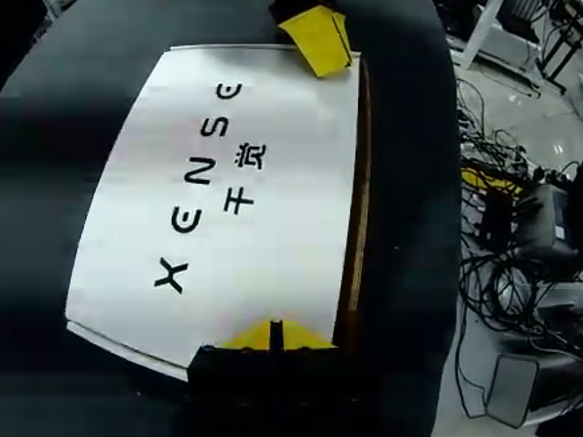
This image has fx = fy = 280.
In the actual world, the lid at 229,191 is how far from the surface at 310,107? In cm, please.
6.0 cm
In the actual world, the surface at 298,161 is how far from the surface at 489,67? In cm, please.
184.4 cm
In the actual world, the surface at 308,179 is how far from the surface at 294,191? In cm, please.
0.8 cm
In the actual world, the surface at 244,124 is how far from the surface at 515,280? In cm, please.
104.2 cm
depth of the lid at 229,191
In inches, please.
5.0 in
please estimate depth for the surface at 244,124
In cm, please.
13.9 cm
